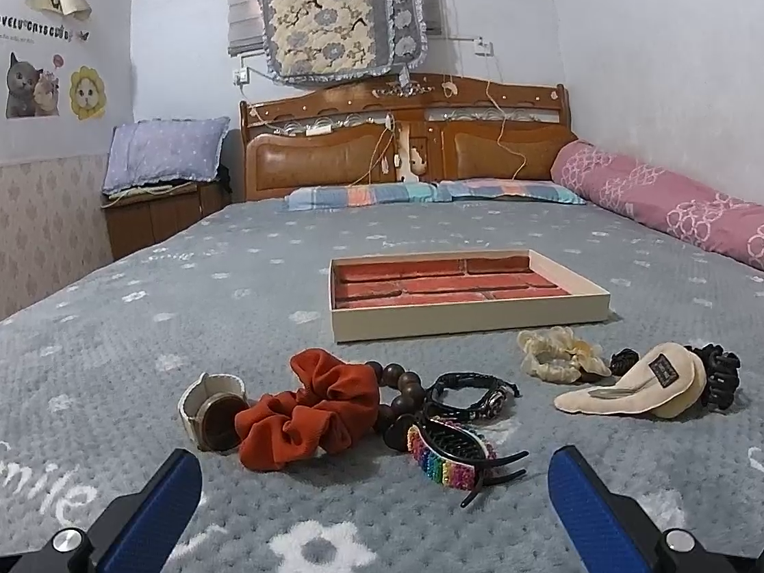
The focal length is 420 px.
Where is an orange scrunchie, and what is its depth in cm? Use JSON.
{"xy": [332, 412], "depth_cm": 25.3}
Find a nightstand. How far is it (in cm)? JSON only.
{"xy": [138, 220], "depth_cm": 187.3}
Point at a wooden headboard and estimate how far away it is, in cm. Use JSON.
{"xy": [324, 137], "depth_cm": 199.9}
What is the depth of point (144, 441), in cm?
27.7
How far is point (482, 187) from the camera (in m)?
1.72
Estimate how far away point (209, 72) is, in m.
1.95
